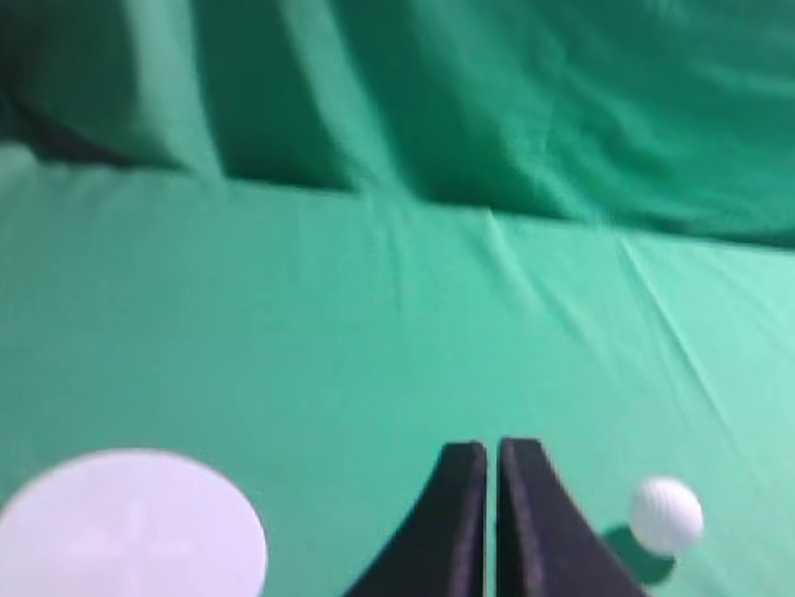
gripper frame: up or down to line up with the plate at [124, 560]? Down.
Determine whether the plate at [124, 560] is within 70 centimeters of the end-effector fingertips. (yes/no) Yes.
